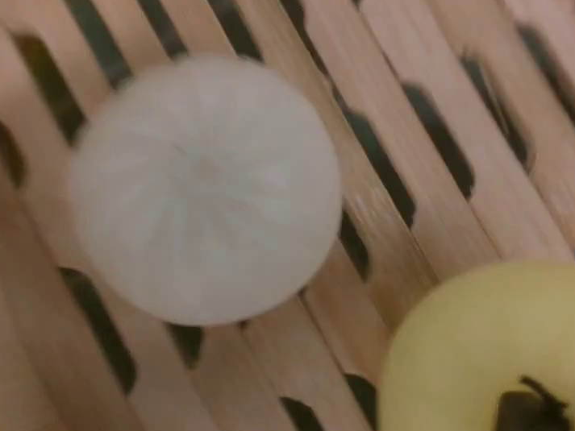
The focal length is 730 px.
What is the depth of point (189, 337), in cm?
15.8
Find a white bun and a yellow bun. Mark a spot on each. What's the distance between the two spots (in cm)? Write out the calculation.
White bun: at (205, 188), depth ≈ 12.6 cm
Yellow bun: at (500, 329), depth ≈ 12.4 cm
Gap across the image ≈ 5.6 cm
Depth gap = 12.6 - 12.4 = 0.2 cm
Straight-line distance = sqrt(gap across the image^2 + depth gap^2) = sqrt(5.6^2 + 0.2^2) = 5.6 cm
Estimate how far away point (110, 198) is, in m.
0.13
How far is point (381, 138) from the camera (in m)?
0.16
